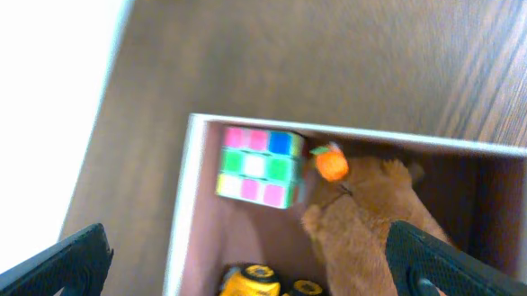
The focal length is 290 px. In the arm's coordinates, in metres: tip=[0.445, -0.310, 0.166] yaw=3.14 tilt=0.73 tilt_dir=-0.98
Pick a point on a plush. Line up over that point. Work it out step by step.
Plush: at (356, 204)
Spot straight below the gripper: (319, 207)
Gap right in the picture ≈ 0.023 m
Gap up in the picture ≈ 0.003 m
Picture right, in the arm's axes = (cos(yaw), sin(yaw)) = (cos(3.14), sin(3.14)) = (-1.000, 0.002)
Picture up, in the arm's axes = (-sin(yaw), cos(yaw)) = (-0.002, -1.000)
Move = gap right × picture right + gap up × picture up = 0.023 × (-1.000, 0.002) + 0.003 × (-0.002, -1.000) = (-0.023, -0.003) m
Goal = tip + move = (0.445, -0.310) + (-0.023, -0.003) = (0.422, -0.313) m
Length of the move = √((-0.023)² + (-0.003)²) = 0.023 m
Lined up to begin with (within 0.02 m)? 0.023 ≥ 0.02, so no
